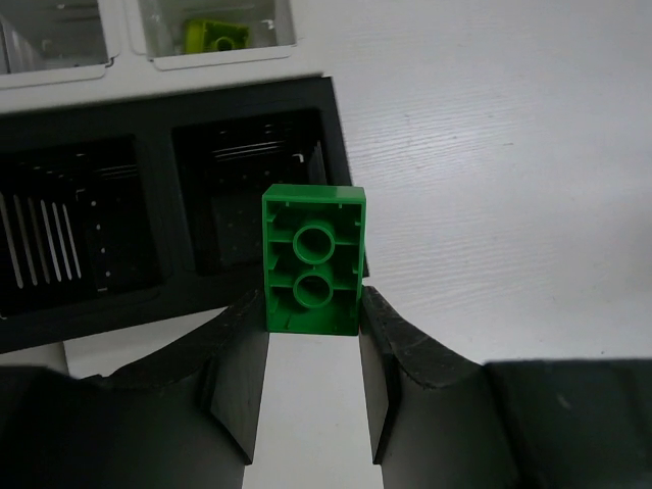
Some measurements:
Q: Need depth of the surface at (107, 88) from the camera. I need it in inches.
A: About 7.5 in
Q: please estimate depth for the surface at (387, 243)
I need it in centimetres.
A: About 34.5 cm
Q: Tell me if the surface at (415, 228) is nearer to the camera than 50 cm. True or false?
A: True
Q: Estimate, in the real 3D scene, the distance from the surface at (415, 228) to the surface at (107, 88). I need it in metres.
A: About 0.249 m
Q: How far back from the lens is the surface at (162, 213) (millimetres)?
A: About 194 mm
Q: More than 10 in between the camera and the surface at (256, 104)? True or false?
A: False
